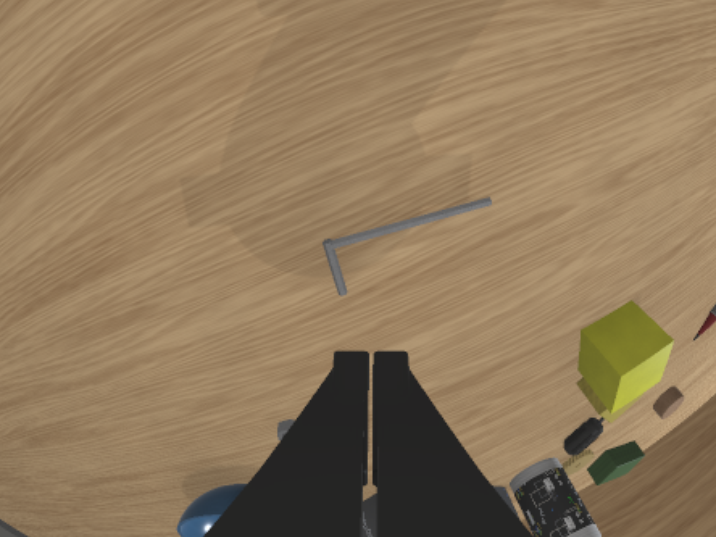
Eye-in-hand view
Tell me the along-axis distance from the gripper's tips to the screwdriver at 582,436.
About 10.1 centimeters, forward only.
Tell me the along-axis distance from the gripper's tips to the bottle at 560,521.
About 2.8 centimeters, forward only.
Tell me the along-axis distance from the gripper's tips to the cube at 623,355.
About 7.9 centimeters, forward only.
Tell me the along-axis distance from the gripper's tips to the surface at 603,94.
About 11.9 centimeters, forward only.
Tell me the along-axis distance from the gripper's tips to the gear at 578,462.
About 10.9 centimeters, forward only.
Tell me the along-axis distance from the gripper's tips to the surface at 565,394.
About 11.2 centimeters, forward only.
